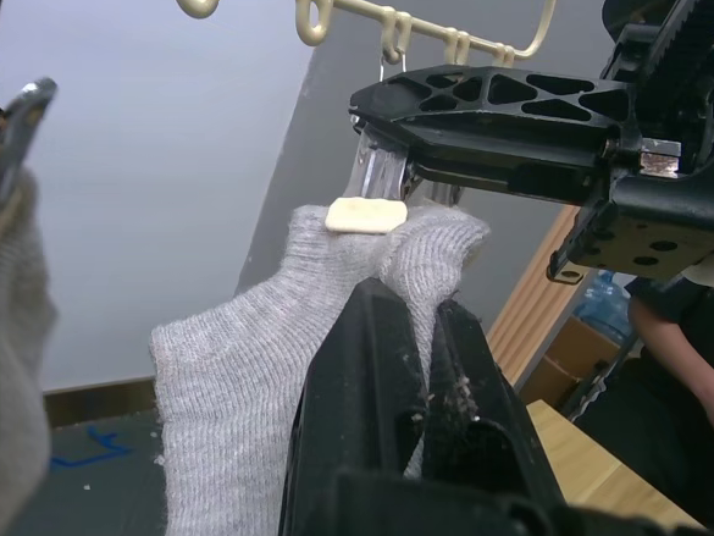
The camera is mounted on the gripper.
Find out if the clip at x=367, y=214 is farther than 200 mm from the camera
No.

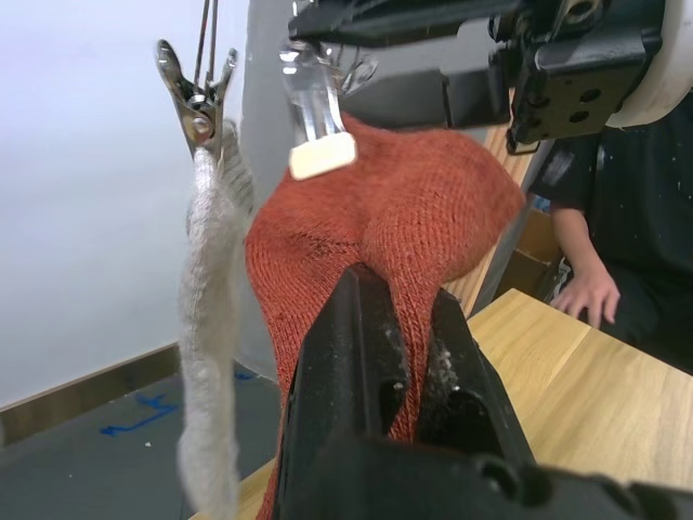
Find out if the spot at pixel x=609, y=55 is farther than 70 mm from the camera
Yes.

